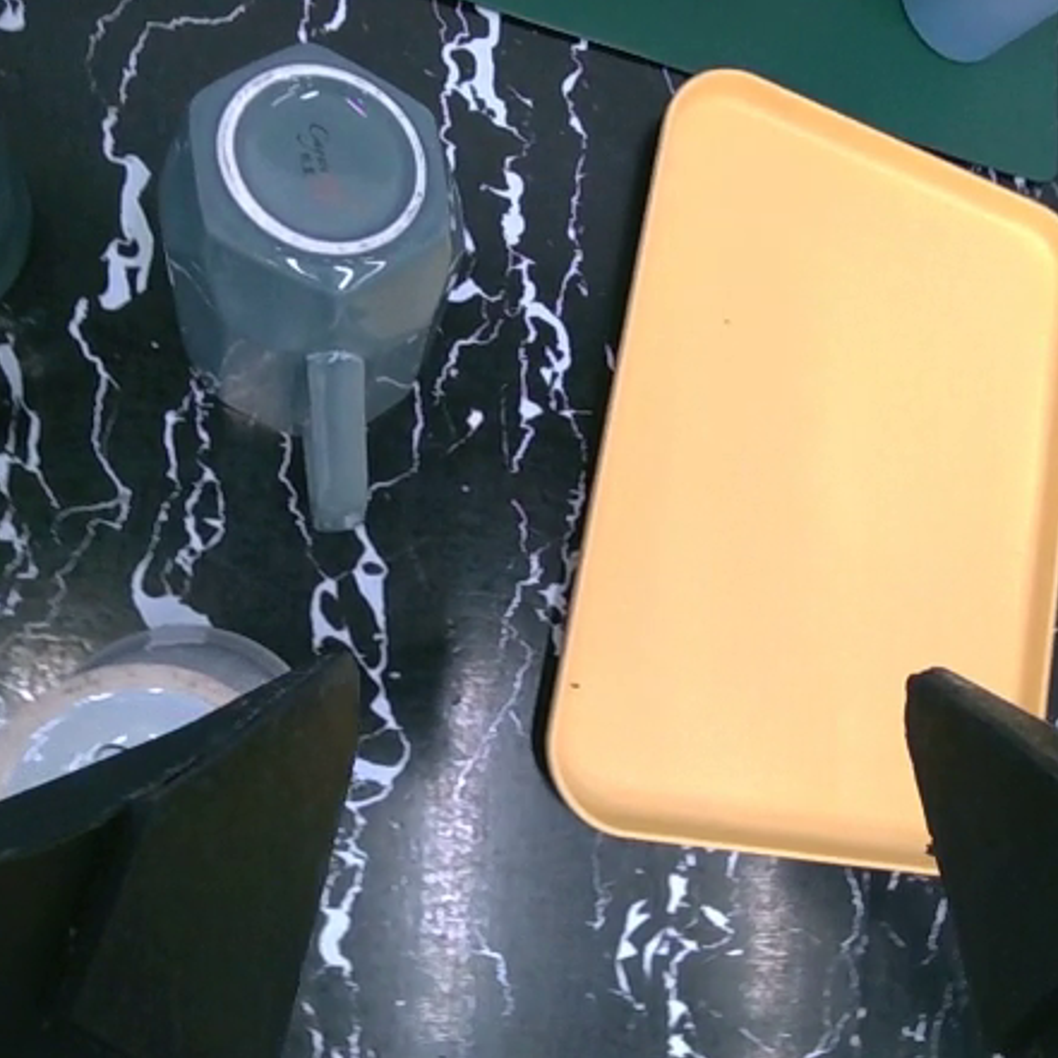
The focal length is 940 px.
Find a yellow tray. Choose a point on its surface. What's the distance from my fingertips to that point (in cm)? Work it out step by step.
Where the fingertips would meet: at (636, 689), depth ≈ 14.9 cm
Yellow tray: at (828, 517), depth ≈ 39.1 cm
Ahead = object depth - fingertip depth = 39.1 - 14.9 = 24.2 cm
Right of the fingertips ≈ 7.7 cm
Down from the fingertips ≈ -4.0 cm
Straight-line distance = sqrt(ahead^2 + right^2 + down^2) = sqrt(24.2^2 + 7.7^2 + (-4.0)^2) = 25.7 cm
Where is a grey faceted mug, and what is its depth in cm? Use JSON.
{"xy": [313, 229], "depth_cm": 21.7}
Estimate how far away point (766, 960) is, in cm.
36.7
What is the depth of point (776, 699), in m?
0.38
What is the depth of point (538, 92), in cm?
36.0
